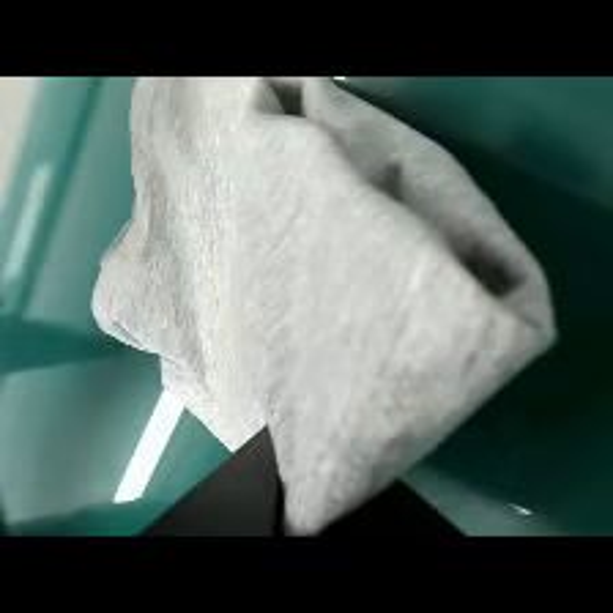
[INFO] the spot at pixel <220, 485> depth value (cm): 12.2
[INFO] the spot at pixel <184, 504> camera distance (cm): 11.6
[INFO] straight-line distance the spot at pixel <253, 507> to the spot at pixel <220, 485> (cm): 1.0
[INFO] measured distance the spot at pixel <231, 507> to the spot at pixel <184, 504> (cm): 0.9
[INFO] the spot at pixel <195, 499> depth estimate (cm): 11.8
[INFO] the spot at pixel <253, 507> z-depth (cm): 11.5
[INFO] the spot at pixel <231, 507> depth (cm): 11.3
